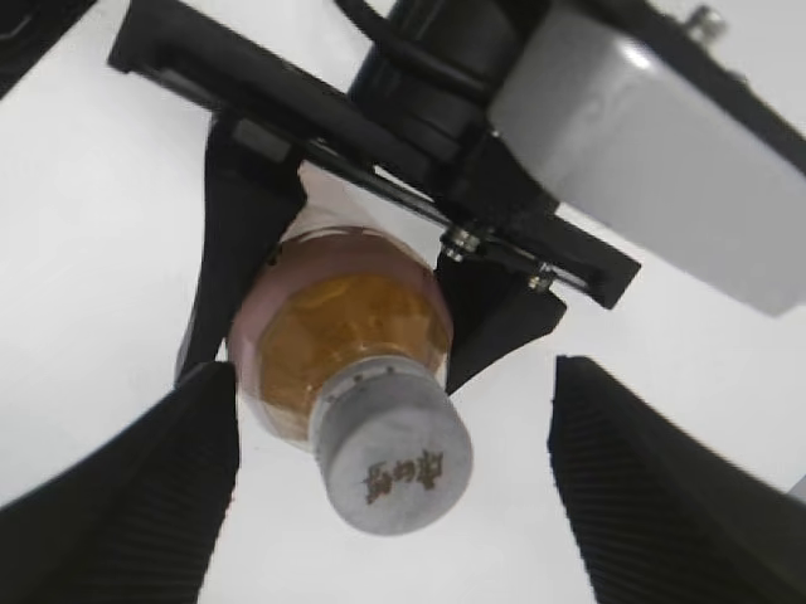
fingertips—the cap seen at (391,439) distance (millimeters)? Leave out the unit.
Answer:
7
